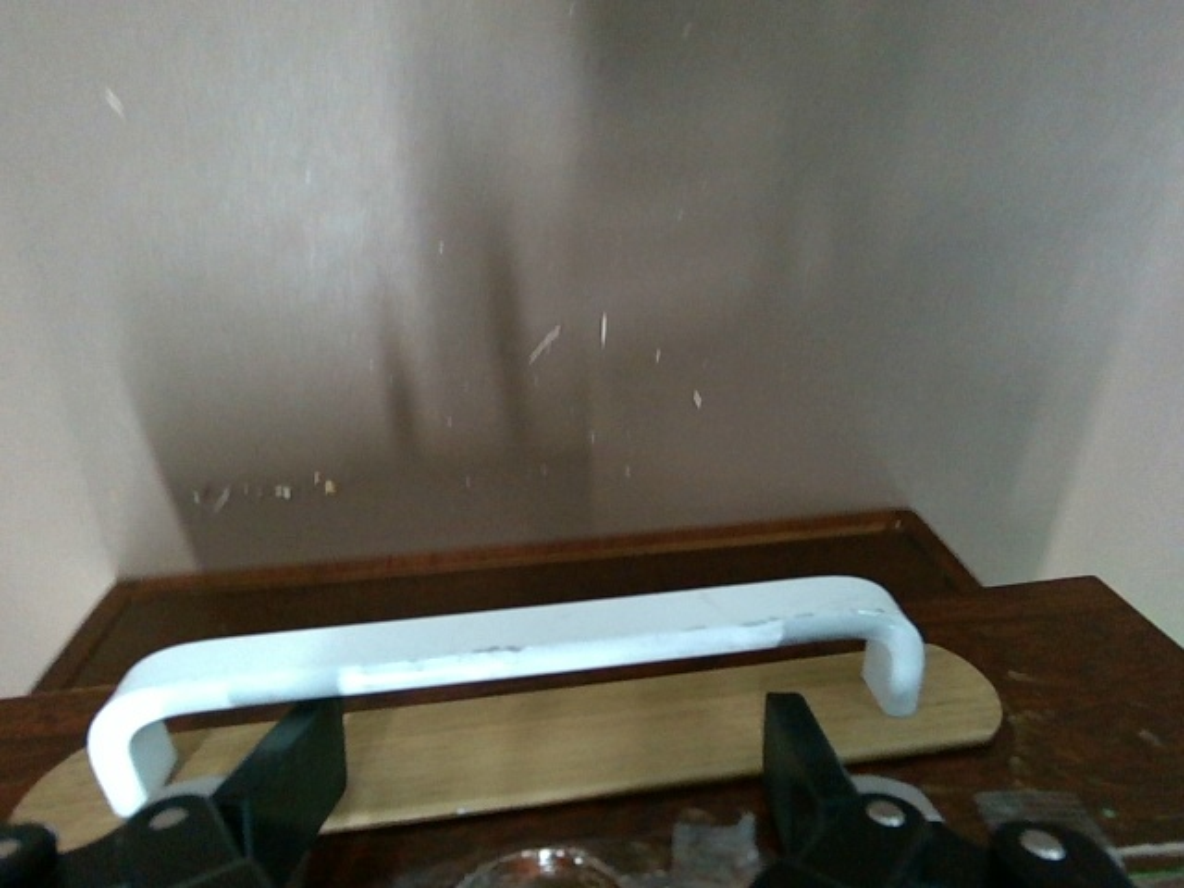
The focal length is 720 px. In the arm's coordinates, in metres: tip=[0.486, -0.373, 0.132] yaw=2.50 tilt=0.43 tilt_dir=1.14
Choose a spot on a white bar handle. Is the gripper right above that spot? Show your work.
White bar handle: at (548, 639)
Spot straight below the gripper: (552, 723)
Gap right in the picture ≈ 0.001 m
Gap up in the picture ≈ 0.036 m
Picture right, in the arm's axes = (cos(yaw), sin(yaw)) = (cos(2.50), sin(2.50)) = (-0.801, 0.598)
Picture up, in the arm's axes = (-sin(yaw), cos(yaw)) = (-0.598, -0.801)
Move = gap right · picture right + gap up · picture up = 0.001 · (-0.801, 0.598) + 0.036 · (-0.598, -0.801) = (-0.022, -0.028) m
Target = tip + move = (0.486, -0.373) + (-0.022, -0.028) = (0.464, -0.401) m
Distance to move = √((-0.022)² + (-0.028)²) = 0.036 m
Lined up (within 0.02 m)? 0.036 ≥ 0.02, so no
